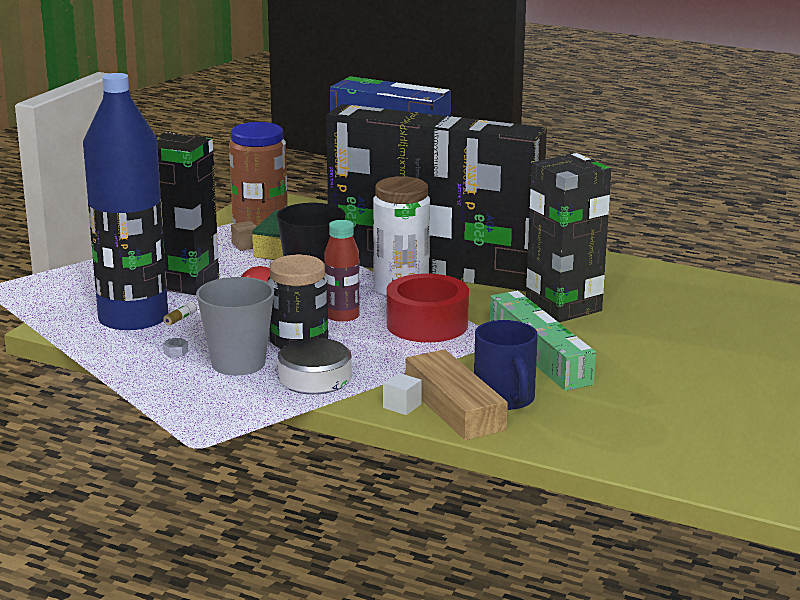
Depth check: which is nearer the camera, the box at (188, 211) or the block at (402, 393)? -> The block
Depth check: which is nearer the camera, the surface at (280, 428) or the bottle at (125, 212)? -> The bottle at (125, 212)
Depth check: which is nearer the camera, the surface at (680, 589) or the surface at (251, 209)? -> The surface at (251, 209)
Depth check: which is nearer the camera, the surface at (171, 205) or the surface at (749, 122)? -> The surface at (171, 205)
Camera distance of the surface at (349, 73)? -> About 4.62m
